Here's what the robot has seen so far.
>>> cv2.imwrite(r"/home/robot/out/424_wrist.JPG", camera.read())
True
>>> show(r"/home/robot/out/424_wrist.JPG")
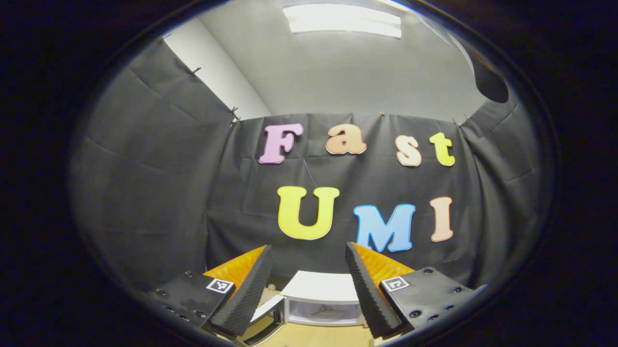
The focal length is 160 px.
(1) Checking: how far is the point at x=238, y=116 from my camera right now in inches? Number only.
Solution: 50.4
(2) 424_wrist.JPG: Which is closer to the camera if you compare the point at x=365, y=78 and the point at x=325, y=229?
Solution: point at x=325, y=229
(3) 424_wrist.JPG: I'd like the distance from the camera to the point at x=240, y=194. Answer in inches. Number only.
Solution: 35.6
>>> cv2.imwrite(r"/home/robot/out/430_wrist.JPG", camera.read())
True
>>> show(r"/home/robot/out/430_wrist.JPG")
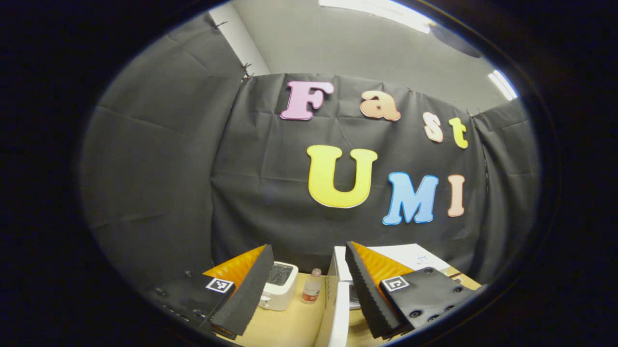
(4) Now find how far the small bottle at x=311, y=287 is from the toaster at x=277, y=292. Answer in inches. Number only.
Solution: 5.2
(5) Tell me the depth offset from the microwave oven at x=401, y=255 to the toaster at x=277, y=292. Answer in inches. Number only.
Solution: -5.0
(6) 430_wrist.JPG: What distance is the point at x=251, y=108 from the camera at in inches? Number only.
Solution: 31.7
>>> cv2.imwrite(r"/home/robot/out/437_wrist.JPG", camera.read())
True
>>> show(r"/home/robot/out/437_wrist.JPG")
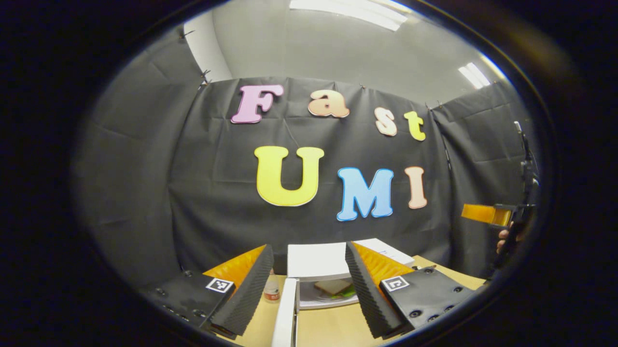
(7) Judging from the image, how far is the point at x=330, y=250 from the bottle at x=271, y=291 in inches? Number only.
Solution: 11.9
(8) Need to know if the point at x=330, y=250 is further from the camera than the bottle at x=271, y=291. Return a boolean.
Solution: true
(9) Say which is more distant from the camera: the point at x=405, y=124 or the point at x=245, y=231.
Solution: point at x=405, y=124
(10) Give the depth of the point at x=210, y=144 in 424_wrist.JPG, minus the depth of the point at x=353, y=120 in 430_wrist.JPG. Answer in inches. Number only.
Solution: 6.2
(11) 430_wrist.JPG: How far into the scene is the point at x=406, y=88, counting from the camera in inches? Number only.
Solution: 31.0
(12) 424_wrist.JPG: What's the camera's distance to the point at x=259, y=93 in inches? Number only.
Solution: 85.3
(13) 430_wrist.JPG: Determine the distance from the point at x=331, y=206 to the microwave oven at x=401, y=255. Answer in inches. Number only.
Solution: 16.6
